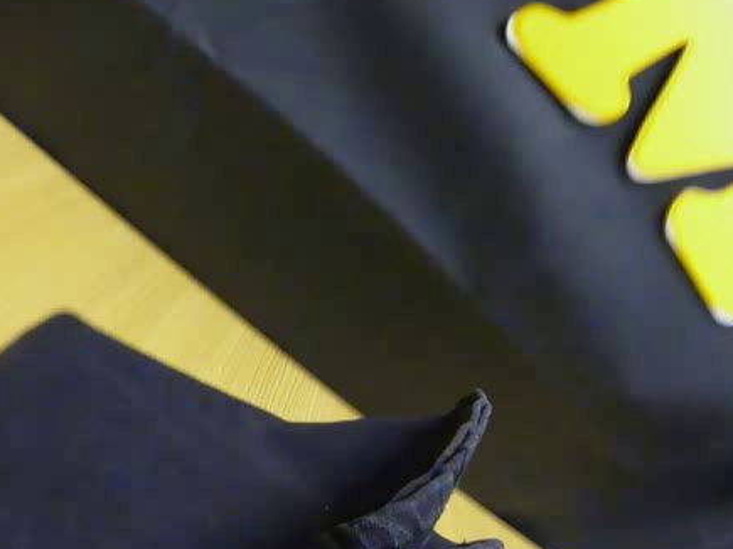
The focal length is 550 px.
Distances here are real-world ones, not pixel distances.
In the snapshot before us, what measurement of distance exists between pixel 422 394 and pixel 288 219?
21.8 cm

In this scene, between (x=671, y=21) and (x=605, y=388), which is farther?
(x=605, y=388)

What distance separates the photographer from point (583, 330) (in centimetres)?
43.9

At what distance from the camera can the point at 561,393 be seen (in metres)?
0.468

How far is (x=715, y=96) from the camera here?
34.8 centimetres

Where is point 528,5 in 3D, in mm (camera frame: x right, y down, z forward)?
(110, -230, 337)

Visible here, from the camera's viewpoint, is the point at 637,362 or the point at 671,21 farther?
the point at 637,362

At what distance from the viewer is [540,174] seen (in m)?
0.388

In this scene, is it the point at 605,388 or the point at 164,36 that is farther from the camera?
the point at 605,388

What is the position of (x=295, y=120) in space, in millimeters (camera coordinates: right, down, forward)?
(-52, -130, 379)

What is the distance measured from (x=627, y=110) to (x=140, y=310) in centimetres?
42.3

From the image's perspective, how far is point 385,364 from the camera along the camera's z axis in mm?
468

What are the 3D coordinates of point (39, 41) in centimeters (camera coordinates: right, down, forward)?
(-27.1, -24.1, 35.4)

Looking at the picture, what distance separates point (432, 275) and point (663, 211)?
0.660 ft

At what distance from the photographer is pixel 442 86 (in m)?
0.366

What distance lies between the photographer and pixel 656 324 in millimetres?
432

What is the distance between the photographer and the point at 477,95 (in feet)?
1.202

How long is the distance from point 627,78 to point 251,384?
1.358ft

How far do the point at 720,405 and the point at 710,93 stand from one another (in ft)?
1.183

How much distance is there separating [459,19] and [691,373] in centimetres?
41.6

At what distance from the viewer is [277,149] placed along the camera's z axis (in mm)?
389
